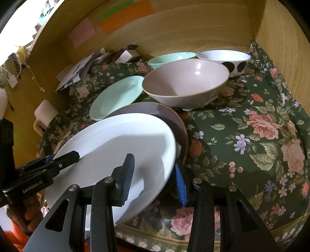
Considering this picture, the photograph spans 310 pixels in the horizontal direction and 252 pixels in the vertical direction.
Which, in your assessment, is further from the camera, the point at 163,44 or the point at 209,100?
the point at 163,44

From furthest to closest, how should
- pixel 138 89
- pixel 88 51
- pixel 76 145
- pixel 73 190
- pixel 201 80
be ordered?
pixel 88 51 > pixel 138 89 > pixel 201 80 > pixel 76 145 > pixel 73 190

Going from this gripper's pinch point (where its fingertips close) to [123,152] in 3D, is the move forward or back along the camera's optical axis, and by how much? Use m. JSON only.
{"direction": "forward", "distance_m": 0.022}

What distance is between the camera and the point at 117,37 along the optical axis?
33.7 centimetres

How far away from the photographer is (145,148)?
0.464 feet

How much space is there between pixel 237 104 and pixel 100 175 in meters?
0.245

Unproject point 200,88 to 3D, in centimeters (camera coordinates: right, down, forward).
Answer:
(9.7, -8.1, 21.9)

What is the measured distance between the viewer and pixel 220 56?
263 millimetres

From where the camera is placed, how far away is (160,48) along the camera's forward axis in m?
0.351

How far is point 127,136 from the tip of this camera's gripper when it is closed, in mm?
57

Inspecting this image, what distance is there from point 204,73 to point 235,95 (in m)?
0.080

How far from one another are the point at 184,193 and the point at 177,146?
6.2 centimetres

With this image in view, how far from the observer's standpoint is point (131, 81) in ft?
1.160

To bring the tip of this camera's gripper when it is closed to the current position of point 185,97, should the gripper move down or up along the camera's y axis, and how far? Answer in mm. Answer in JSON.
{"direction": "up", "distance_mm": 75}

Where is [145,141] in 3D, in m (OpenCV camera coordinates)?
(-0.008, 0.016, 0.148)

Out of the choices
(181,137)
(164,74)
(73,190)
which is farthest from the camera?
(164,74)

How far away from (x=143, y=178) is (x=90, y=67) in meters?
0.389

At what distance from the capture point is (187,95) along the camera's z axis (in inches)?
5.42

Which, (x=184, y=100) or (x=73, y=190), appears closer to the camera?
(x=73, y=190)

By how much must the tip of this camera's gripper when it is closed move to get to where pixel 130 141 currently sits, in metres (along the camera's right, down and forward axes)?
(-0.030, -0.018, 0.030)

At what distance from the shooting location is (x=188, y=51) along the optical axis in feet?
1.105

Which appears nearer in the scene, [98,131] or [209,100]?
[209,100]

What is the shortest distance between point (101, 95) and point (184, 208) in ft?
1.263

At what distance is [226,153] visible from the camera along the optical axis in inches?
4.70

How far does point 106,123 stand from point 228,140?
18.8 centimetres

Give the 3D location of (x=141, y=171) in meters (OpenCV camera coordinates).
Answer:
(-0.012, 0.047, 0.123)

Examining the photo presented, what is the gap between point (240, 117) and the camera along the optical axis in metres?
0.145
